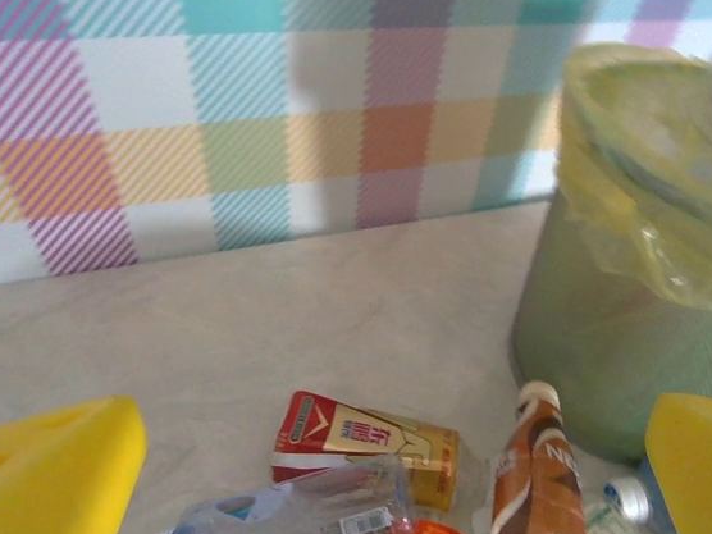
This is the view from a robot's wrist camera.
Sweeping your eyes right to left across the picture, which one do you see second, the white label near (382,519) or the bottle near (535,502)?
The white label.
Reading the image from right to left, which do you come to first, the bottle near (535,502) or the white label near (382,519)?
The bottle.
